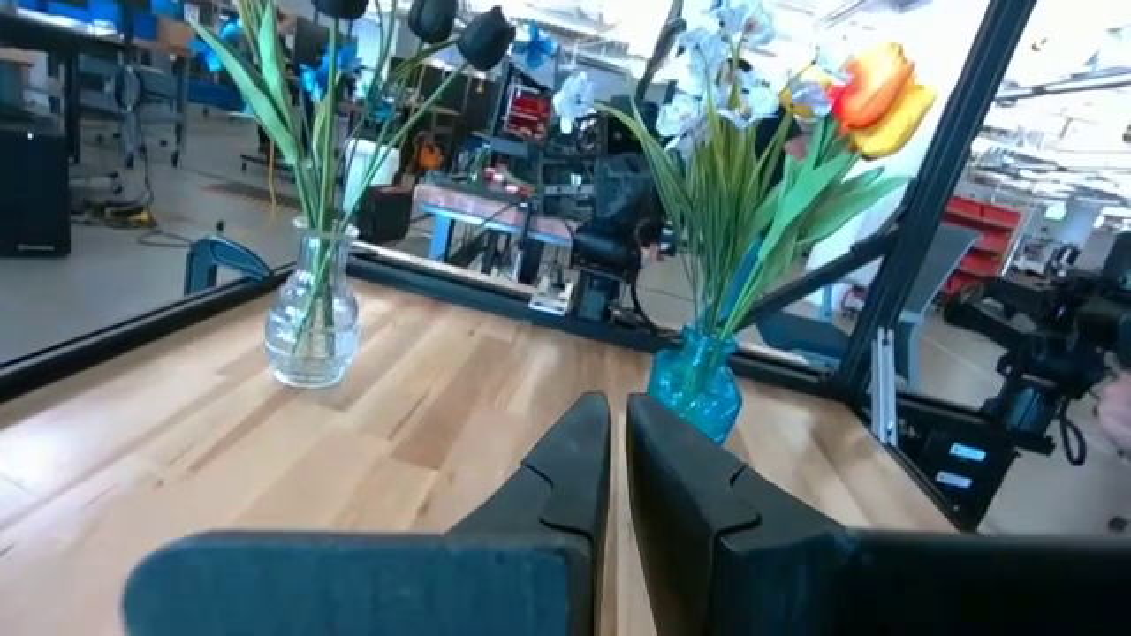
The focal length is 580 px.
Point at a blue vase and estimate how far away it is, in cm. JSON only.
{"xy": [693, 386], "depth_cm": 44.3}
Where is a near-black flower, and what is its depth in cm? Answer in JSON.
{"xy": [488, 34], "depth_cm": 45.2}
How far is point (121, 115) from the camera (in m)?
4.192
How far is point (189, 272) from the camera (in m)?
0.649
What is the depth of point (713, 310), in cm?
42.8
